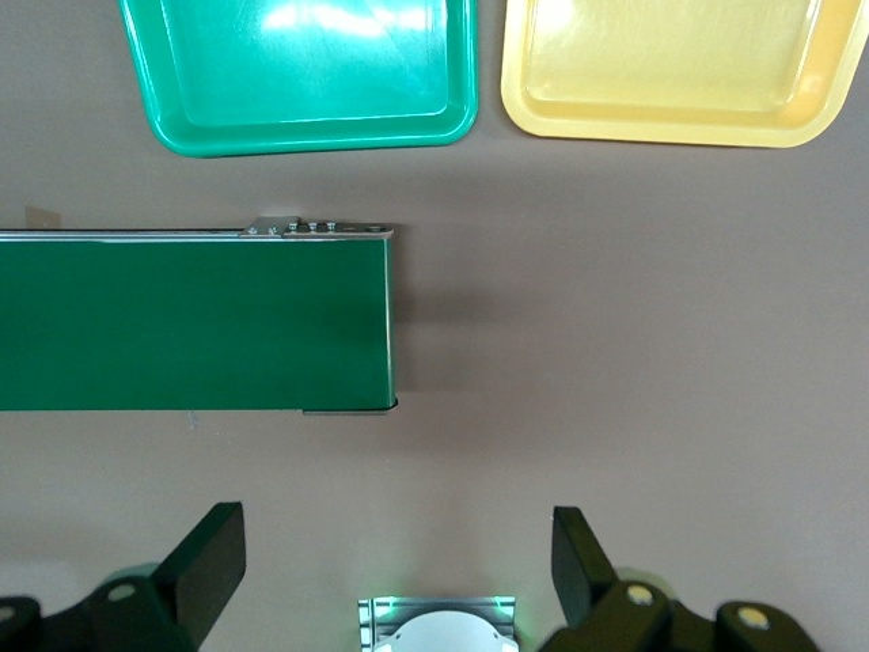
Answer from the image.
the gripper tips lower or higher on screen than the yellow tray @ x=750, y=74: Lower.
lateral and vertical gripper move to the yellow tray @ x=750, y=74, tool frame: 0.261 m to the right; 0.231 m up.
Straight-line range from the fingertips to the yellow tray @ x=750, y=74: 0.443 m.
